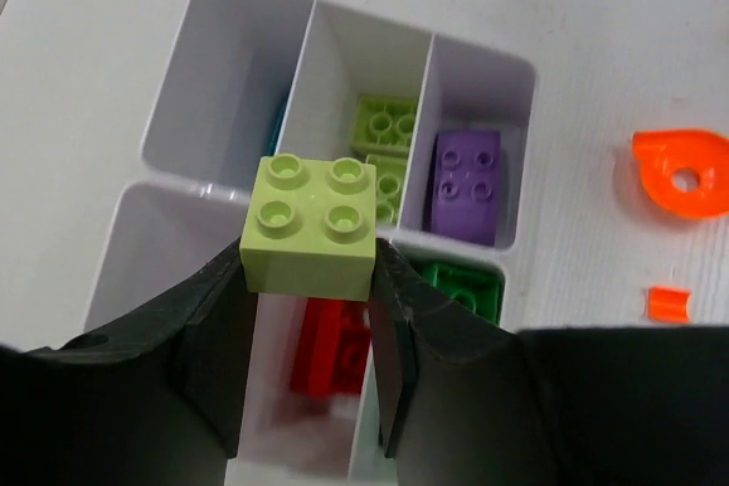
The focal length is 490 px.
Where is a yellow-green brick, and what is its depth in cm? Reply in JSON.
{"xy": [307, 244], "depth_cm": 11.5}
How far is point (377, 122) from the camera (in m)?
0.290
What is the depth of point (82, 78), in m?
0.397
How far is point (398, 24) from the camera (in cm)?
22.0
